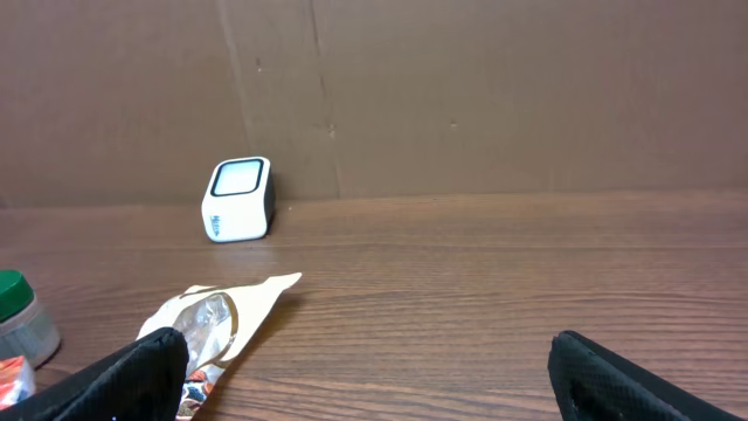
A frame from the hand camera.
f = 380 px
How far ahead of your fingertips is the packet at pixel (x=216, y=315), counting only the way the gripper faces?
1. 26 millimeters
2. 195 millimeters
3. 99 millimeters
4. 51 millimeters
2
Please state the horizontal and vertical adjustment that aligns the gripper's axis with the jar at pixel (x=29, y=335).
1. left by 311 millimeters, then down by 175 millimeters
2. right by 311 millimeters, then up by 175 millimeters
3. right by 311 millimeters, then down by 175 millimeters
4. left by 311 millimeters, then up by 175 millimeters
1
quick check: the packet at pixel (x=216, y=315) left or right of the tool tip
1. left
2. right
1
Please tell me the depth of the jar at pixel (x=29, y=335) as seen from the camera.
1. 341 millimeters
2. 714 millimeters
1
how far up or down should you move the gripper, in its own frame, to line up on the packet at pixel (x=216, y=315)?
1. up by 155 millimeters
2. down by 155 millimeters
2
